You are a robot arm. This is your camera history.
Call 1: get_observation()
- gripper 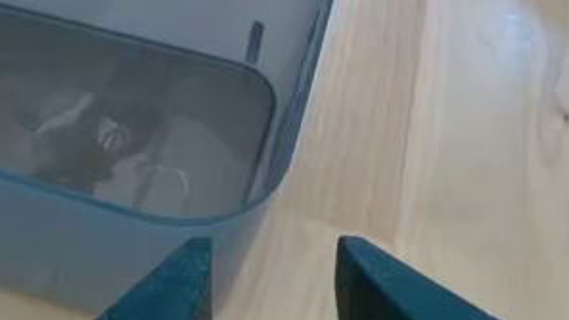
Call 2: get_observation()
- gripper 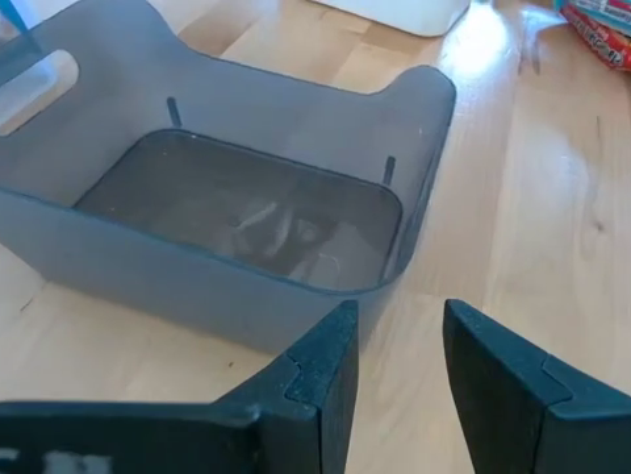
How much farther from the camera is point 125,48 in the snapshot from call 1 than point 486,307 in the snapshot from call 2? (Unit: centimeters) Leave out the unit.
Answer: 4.6
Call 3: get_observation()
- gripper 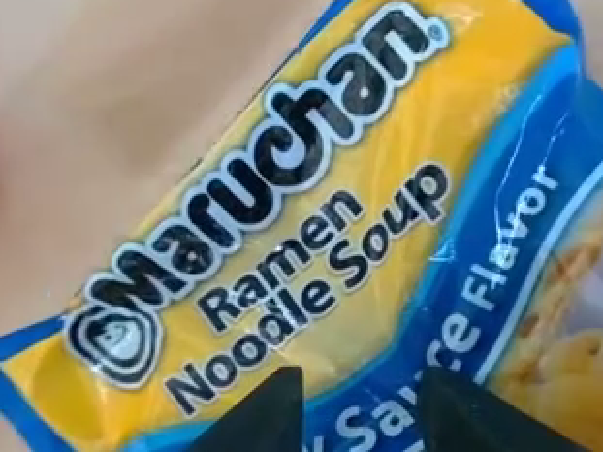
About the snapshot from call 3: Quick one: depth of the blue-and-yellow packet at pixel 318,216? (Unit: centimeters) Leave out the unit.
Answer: 11.6
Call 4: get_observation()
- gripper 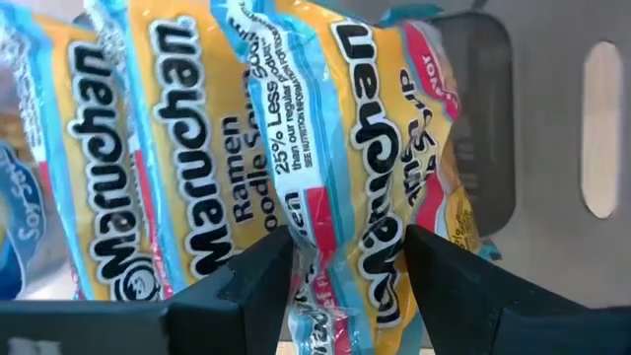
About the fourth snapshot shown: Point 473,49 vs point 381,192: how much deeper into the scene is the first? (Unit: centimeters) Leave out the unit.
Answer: 7.3
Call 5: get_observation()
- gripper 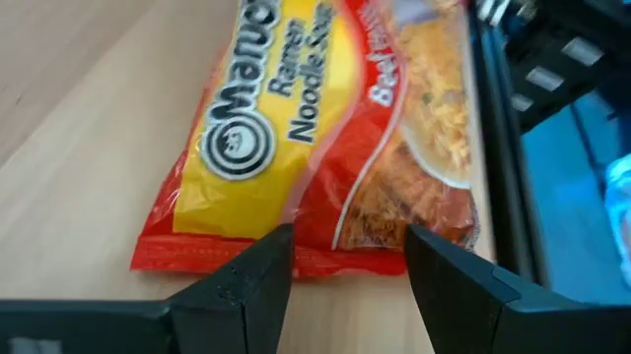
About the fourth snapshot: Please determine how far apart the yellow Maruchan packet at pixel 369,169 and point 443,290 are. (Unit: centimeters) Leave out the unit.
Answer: 3.6
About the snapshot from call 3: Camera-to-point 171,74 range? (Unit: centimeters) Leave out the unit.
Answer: 16.2
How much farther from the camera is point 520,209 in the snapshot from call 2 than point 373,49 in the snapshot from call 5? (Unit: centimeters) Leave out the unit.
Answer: 13.0
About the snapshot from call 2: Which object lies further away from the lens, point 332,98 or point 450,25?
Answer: point 450,25
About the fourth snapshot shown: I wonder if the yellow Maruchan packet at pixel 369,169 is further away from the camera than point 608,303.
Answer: No.
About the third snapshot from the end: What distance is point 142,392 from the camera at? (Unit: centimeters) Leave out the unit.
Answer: 12.0
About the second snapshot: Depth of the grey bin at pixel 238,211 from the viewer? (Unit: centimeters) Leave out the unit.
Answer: 25.1
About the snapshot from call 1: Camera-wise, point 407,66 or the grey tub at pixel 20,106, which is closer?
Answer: grey tub at pixel 20,106
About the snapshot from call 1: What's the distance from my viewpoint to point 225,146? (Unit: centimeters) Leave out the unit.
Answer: 23.9
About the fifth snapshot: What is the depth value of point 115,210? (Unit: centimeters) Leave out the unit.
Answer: 10.1
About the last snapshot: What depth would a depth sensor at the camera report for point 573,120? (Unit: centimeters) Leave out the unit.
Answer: 207.3
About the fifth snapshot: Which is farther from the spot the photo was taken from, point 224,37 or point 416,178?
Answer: point 224,37
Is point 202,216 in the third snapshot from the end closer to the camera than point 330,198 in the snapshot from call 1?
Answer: Yes.
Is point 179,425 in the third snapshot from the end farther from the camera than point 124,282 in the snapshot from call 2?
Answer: No.
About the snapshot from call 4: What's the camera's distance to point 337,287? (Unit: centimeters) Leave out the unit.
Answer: 9.4
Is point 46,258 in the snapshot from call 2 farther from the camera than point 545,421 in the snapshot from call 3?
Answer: Yes.
